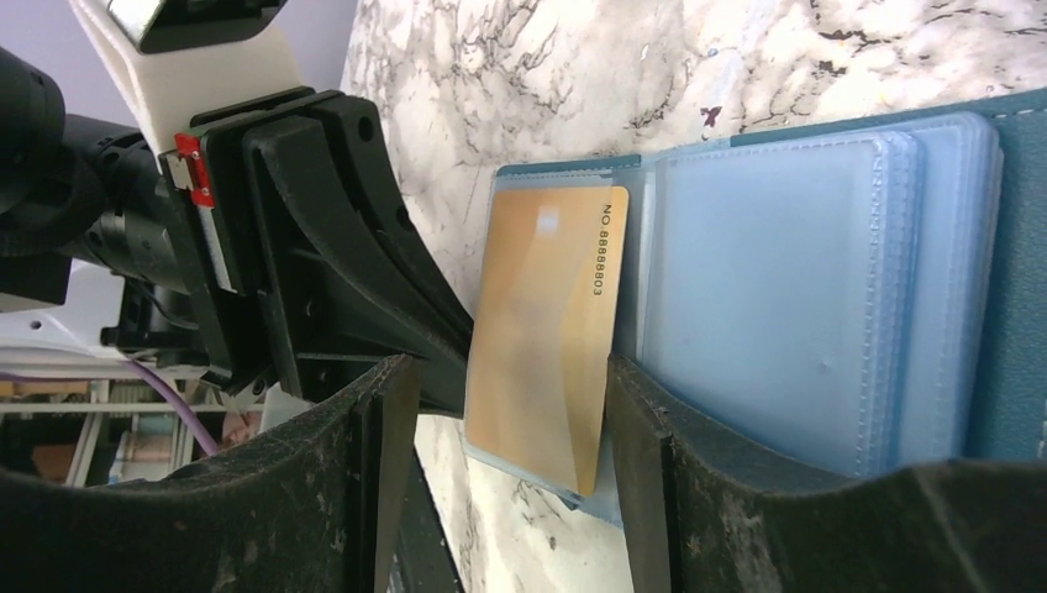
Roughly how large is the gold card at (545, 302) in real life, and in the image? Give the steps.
Real size ~ 8.5 cm
Edges: (526, 472), (559, 188)
Size in the image = sqrt((559 - 526)**2 + (472 - 188)**2) = 286 px
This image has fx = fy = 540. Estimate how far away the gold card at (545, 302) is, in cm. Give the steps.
Distance from the camera = focal length * real size / size in the image = 540 * 8.5 / 286 = 16.0 cm
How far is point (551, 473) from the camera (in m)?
0.16
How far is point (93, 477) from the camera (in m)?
2.19
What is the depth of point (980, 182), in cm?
8.4
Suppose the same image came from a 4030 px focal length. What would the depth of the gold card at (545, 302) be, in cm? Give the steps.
Distance from the camera = focal length * real size / size in the image = 4030 * 8.5 / 286 = 119.8 cm
